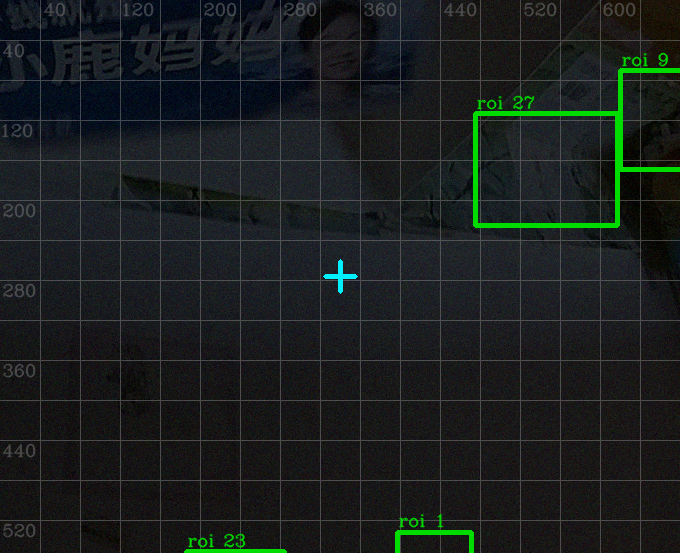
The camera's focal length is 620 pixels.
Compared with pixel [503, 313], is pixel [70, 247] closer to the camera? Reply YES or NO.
YES
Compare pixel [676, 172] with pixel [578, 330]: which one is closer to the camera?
pixel [578, 330]
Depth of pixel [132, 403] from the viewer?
Roughly 24.0 cm.
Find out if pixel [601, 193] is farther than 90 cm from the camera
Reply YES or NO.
NO
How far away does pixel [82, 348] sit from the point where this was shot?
About 23.7 cm.
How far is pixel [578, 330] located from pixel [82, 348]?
Best guess: 33.5 cm.
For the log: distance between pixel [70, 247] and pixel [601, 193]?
It comes to 46.2 cm.
